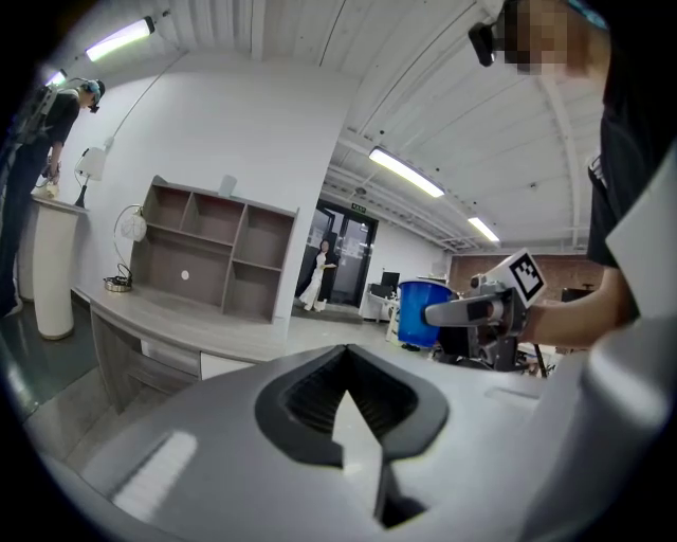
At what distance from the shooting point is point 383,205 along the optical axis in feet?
12.02

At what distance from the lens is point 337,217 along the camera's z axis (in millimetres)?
3676

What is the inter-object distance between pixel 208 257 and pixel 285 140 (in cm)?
86.1

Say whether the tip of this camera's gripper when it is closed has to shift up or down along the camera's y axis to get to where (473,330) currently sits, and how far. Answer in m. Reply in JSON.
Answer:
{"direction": "down", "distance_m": 0.035}

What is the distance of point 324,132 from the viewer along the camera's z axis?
36.24 inches

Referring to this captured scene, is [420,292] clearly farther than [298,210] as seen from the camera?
No

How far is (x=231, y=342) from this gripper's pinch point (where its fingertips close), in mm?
565

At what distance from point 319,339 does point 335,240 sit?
2237mm

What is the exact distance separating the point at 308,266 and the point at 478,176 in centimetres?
351.9

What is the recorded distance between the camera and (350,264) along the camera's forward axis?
3.88 metres

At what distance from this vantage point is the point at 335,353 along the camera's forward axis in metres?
0.10

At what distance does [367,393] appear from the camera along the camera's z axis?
85mm

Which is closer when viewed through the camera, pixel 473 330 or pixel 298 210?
pixel 473 330

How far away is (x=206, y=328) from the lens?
48.1 cm

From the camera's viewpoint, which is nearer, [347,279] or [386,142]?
[386,142]

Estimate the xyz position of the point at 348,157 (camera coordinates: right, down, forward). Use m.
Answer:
(0.120, -1.810, 2.237)

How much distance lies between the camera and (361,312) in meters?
3.95

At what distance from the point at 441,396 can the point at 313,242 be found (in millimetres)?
3575

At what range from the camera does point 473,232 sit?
340.8cm

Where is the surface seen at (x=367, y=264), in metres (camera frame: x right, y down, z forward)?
(0.670, -0.158, 3.982)

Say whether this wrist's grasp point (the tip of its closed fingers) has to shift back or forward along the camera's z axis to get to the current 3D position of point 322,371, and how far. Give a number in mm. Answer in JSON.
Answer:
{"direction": "back", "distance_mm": 31}

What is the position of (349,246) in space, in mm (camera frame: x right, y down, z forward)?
(209, -591, 3841)

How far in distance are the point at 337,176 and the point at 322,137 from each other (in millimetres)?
1873

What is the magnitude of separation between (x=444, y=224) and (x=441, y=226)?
10.8cm

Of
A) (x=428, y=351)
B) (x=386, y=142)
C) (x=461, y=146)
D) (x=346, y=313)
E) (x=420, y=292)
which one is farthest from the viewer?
(x=346, y=313)

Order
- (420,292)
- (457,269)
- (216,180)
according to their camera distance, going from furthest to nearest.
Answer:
(457,269) → (216,180) → (420,292)

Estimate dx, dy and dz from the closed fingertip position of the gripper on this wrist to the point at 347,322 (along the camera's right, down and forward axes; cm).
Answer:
(14.0, 113.6, 343.0)
